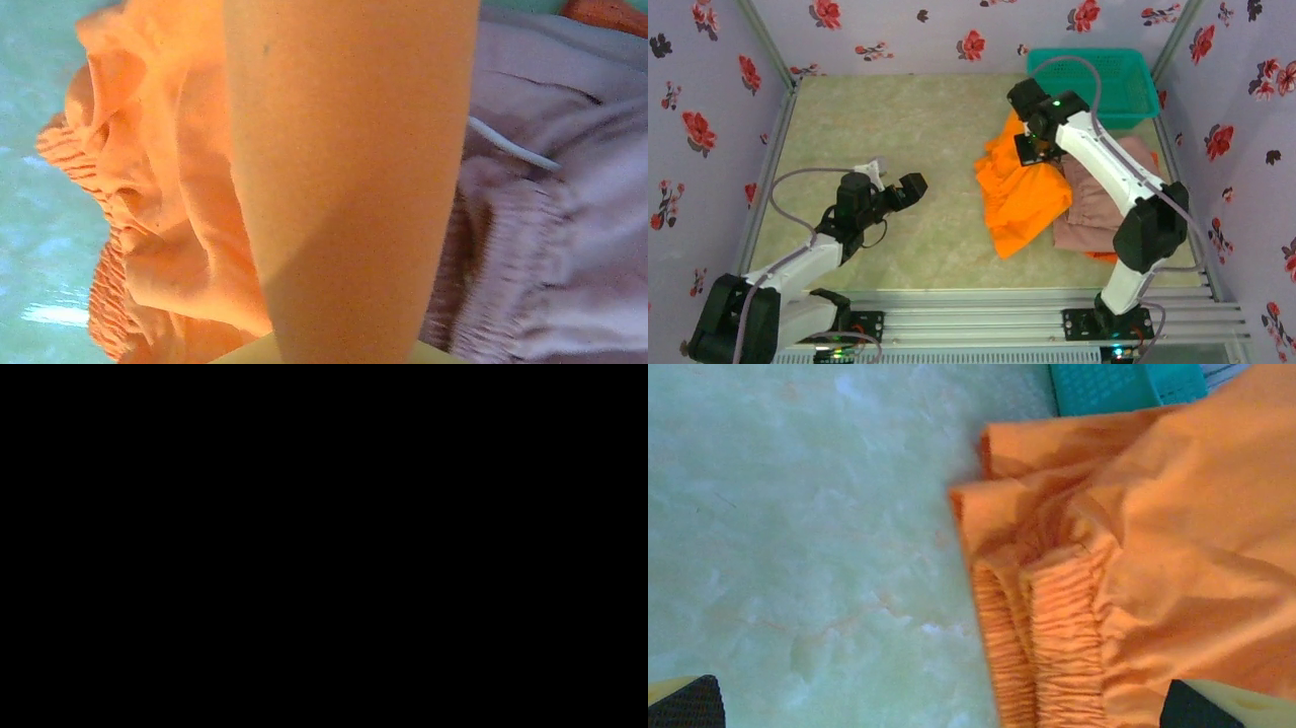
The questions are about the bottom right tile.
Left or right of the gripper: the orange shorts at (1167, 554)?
Right.
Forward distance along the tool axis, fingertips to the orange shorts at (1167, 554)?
About 17.3 centimetres.
